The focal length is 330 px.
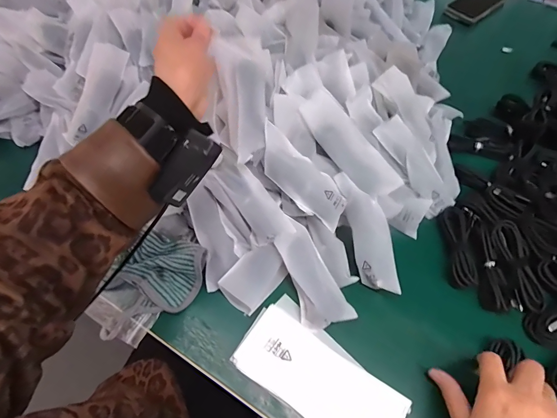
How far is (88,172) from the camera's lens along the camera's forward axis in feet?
0.879

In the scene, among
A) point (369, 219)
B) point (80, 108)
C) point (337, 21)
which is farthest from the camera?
point (337, 21)

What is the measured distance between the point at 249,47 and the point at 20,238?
0.297m

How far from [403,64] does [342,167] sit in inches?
8.14

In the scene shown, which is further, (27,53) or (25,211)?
(27,53)

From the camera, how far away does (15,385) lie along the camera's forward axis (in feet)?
0.748

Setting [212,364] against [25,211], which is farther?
[212,364]

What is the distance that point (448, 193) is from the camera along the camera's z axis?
465mm

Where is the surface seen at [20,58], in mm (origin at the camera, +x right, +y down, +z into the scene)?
(-390, -228, 503)

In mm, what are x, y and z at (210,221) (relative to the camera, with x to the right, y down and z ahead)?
(-84, 16, 413)

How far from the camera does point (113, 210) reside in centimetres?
27.6

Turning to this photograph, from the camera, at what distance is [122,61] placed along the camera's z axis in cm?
46.3

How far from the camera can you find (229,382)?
14.09 inches

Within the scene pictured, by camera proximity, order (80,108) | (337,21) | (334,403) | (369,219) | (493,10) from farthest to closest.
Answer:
1. (493,10)
2. (337,21)
3. (80,108)
4. (369,219)
5. (334,403)

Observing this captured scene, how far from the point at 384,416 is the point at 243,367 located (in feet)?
0.499

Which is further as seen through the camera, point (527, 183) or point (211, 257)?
point (527, 183)

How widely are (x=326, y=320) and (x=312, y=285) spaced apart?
4.2 centimetres

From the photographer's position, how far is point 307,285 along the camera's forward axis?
0.393 meters

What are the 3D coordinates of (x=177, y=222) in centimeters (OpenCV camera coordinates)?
(-13.2, 1.8, 43.2)

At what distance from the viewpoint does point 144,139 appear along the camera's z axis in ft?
0.943

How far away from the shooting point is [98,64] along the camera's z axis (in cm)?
46.9

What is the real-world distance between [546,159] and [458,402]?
1.289 feet

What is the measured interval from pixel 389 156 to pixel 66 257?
1.251ft
